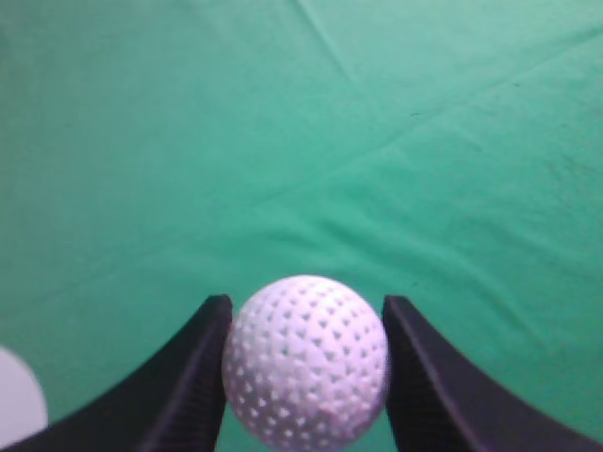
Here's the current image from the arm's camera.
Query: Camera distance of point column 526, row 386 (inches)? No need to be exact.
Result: Point column 526, row 386 sits 13in from the camera.
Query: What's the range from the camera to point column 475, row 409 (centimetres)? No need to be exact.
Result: Point column 475, row 409 sits 7cm from the camera.
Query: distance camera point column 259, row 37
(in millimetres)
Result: Point column 259, row 37 is at a depth of 375mm.
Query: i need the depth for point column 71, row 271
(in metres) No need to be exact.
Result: Along the camera's viewing axis, point column 71, row 271 is 0.30m out.
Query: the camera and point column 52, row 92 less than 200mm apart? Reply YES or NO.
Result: NO
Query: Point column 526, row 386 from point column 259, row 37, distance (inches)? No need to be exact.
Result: Measured in 3D, the distance from point column 526, row 386 to point column 259, row 37 is 13in.
